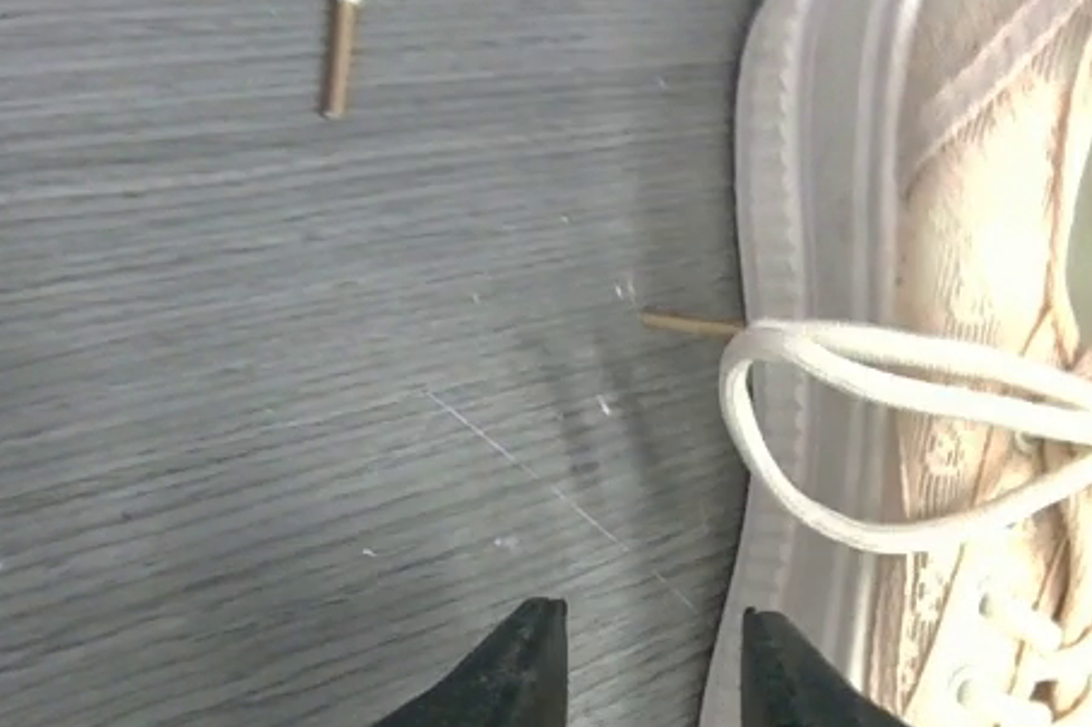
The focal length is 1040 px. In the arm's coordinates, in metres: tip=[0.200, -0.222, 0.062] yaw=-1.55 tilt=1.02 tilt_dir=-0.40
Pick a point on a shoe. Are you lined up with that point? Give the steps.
Shoe: pixel (1009, 83)
Where the gripper would land if lowered straight down: (508, 606)
Gap right in the image ≈ 0.046 m
Gap up in the image ≈ 0.080 m
Image right, in the arm's axes = (cos(yaw), sin(yaw)) = (cos(-1.55), sin(-1.55)) = (0.021, -1.000)
Image up, in the arm's axes = (-sin(yaw), cos(yaw)) = (1.000, 0.021)
Move = gap right · image right + gap up · image up = 0.046 · (0.021, -1.000) + 0.080 · (1.000, 0.021) = (0.081, -0.044) m
New position = tip + move = (0.200, -0.222) + (0.081, -0.044) = (0.281, -0.266) m
Length of the move = √(0.081² + (-0.044)²) = 0.092 m
Lined up (within 0.02 m)? 0.092 ≥ 0.02, so no
